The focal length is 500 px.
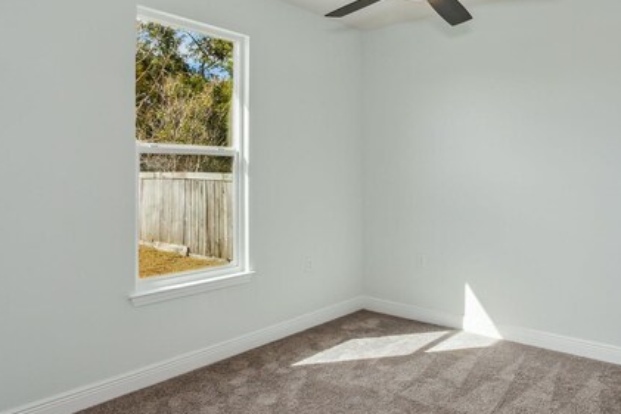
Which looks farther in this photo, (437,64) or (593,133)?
(437,64)

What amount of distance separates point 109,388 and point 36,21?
1.99m

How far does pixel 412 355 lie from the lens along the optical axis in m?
3.47

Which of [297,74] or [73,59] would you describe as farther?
[297,74]

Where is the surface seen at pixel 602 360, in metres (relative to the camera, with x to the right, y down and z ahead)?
(1.97, 1.03, 3.27)

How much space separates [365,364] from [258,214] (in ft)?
4.26

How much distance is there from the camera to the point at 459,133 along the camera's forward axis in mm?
3931

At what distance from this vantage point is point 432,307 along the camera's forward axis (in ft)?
13.8

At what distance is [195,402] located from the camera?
2909 mm

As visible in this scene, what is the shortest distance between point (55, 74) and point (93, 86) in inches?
7.8

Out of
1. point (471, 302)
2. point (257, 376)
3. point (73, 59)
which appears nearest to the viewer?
point (73, 59)

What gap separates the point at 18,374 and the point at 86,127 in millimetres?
1277

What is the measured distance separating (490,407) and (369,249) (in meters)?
2.10

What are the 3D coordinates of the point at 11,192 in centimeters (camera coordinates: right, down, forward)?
(-144, -8, 258)

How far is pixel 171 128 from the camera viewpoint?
3280 millimetres

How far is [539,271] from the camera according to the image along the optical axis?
11.6 feet

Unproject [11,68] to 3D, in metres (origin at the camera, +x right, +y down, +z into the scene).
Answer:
(-1.45, -0.68, 2.54)

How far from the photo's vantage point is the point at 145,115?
3.14 metres

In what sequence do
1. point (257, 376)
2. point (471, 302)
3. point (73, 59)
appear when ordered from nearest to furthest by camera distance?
point (73, 59)
point (257, 376)
point (471, 302)

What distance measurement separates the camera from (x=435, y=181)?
4111 mm

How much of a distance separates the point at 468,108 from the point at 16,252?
10.3ft

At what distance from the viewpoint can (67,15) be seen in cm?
270

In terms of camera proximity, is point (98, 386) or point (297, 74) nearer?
point (98, 386)
